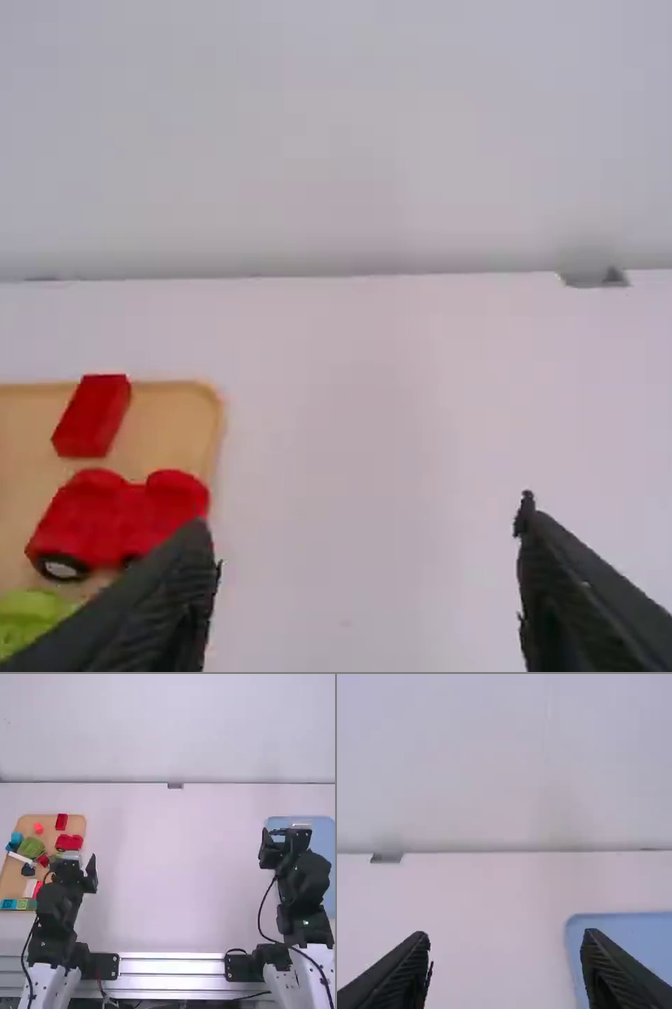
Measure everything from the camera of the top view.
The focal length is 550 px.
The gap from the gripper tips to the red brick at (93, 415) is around 0.345 m.
